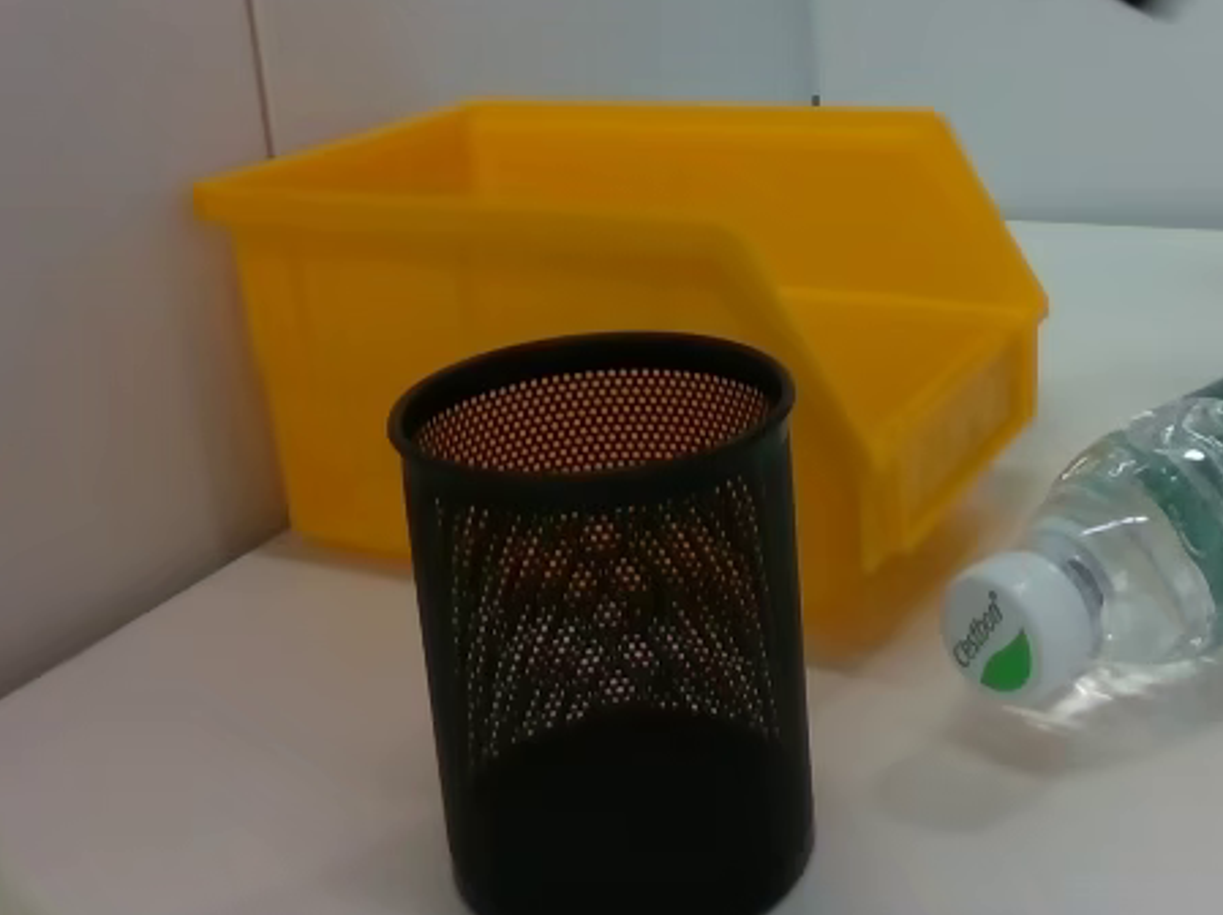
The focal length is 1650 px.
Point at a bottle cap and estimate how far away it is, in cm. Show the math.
Pixel: (1022, 638)
Opposite edges: (964, 573), (1071, 680)
Size in the image = sqrt((1071 - 964)^2 + (680 - 573)^2) = 151 px
True size ≈ 3.3 cm
Distance = focal length * true size / size in the image = 1650 * 3.3 / 151 = 36.1 cm
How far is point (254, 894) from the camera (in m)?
0.358
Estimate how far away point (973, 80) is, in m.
0.848
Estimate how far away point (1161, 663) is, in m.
0.397
